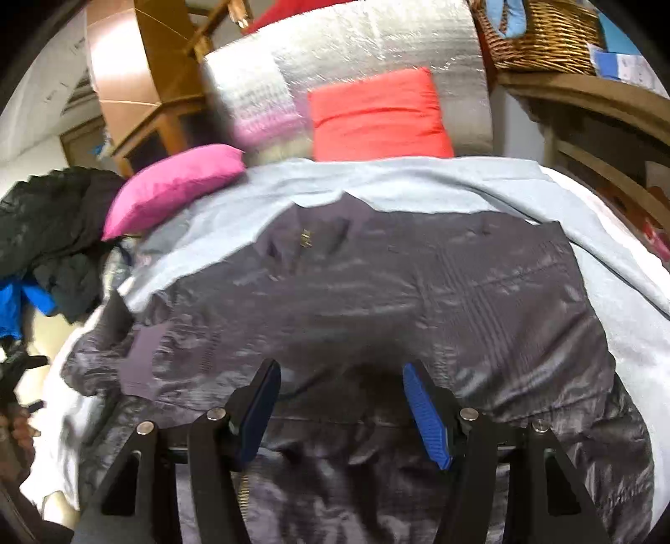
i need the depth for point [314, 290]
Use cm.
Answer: Looks like 23.2 cm.
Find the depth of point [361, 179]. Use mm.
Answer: Point [361, 179] sits about 460 mm away.
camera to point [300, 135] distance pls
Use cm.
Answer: I'd say 81.8 cm.
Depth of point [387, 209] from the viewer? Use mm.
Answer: Looks like 335 mm.
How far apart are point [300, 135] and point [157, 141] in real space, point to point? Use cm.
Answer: Just about 55.5 cm.
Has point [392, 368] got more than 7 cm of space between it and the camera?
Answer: Yes.
